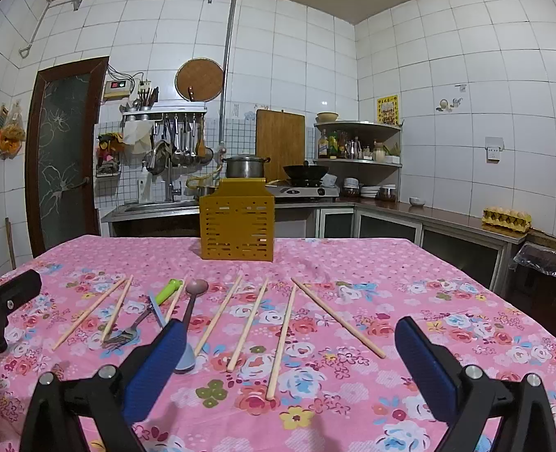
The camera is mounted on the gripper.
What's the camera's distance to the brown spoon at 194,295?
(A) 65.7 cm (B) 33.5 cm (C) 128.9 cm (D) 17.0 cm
(B)
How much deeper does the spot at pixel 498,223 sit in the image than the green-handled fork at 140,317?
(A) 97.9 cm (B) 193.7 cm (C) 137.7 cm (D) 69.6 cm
(D)
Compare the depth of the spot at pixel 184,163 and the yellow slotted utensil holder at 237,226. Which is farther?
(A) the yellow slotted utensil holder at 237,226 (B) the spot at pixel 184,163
(B)
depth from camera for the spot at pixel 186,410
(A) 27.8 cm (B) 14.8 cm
(B)
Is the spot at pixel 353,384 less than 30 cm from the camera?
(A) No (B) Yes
(B)
